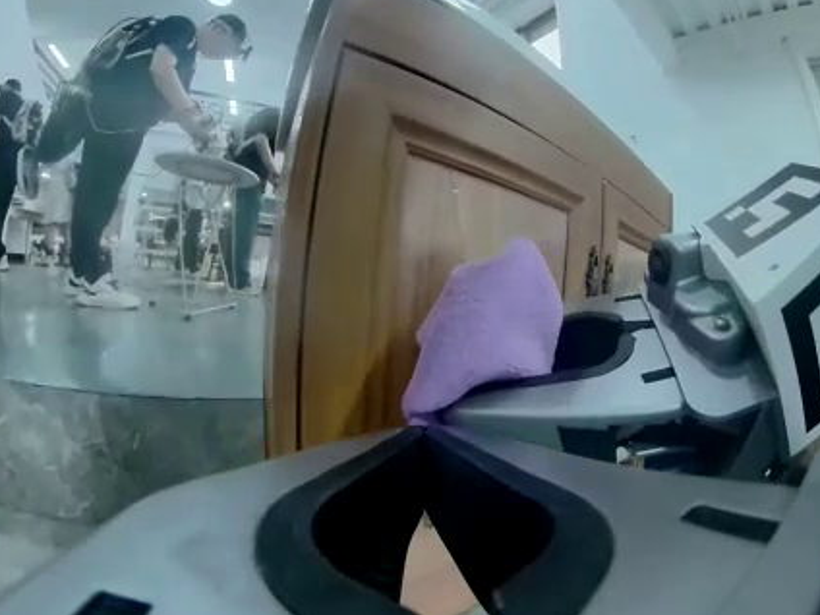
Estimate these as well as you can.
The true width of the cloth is 5.3 cm.
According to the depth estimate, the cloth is 12.3 cm from the camera.
